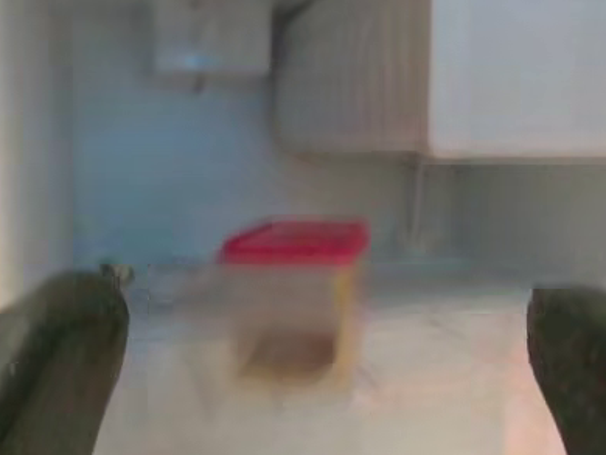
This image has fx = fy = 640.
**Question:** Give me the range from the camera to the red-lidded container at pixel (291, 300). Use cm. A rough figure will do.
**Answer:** Roughly 28 cm from the viewpoint.

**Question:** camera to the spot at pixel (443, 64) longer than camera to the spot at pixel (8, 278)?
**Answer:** Yes

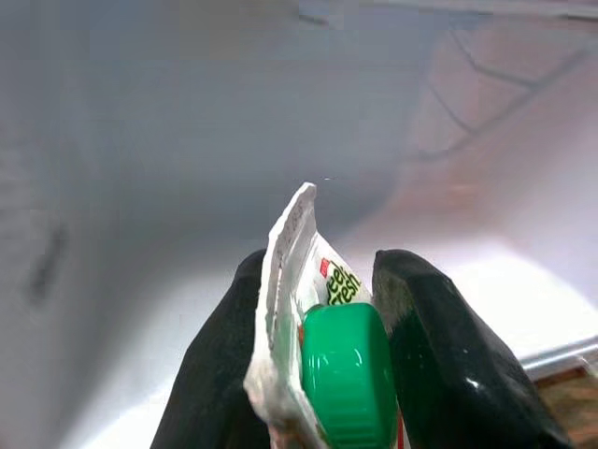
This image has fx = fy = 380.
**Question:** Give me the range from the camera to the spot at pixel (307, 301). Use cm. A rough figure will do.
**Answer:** Roughly 9 cm from the viewpoint.

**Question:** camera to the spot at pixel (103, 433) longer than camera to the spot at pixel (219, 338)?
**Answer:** Yes

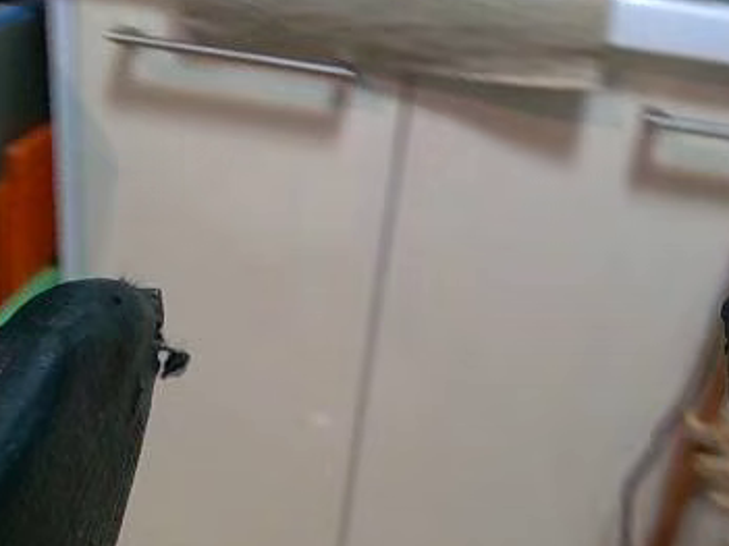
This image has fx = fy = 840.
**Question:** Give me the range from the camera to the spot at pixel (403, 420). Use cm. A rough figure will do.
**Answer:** Roughly 81 cm from the viewpoint.

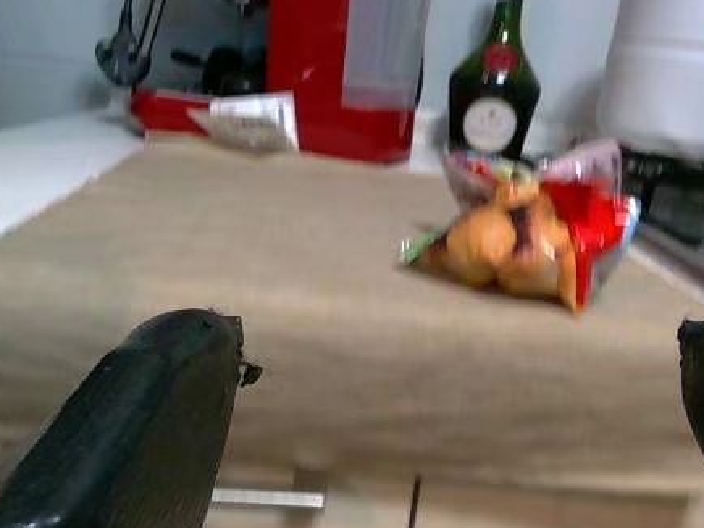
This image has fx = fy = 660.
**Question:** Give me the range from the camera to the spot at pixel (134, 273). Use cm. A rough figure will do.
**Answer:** Roughly 27 cm from the viewpoint.

